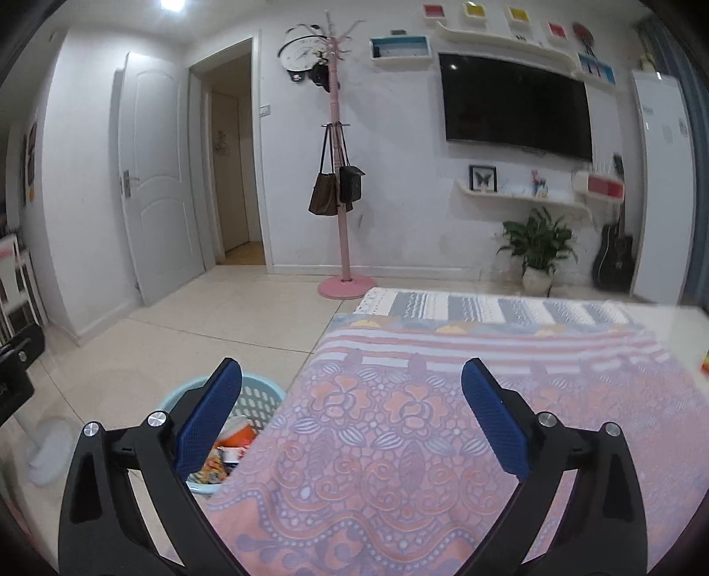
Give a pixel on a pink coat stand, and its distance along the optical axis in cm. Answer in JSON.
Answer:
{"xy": [343, 240], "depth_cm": 161.2}

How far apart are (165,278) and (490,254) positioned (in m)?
2.406

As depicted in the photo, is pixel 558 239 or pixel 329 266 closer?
pixel 558 239

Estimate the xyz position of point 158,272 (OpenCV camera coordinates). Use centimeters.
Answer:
(-149.9, -12.0, 170.9)

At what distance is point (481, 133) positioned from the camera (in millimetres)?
1316

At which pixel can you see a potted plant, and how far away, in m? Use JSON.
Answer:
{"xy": [539, 248], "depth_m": 1.268}

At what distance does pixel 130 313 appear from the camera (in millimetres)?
1492

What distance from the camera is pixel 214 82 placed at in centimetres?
203.4

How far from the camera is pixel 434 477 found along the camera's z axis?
0.708ft

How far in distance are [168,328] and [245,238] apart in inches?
86.35

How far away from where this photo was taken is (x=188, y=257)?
2.047 m

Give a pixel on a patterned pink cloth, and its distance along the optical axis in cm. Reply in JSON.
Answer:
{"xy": [399, 443], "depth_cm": 26.1}

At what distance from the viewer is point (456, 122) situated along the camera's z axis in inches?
52.37

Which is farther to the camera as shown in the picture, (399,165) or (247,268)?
(247,268)

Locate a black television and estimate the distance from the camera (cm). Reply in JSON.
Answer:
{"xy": [516, 107], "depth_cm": 117.7}

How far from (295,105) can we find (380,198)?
898 millimetres

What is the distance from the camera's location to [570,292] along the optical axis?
1438 mm

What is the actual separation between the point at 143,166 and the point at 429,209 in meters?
2.076

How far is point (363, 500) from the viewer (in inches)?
7.86

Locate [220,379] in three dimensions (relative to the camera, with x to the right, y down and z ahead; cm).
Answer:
(-4.9, 3.3, 8.7)

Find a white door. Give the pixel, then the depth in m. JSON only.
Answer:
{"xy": [155, 177], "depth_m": 1.559}

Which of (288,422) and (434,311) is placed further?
(434,311)

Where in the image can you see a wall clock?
(300, 53)
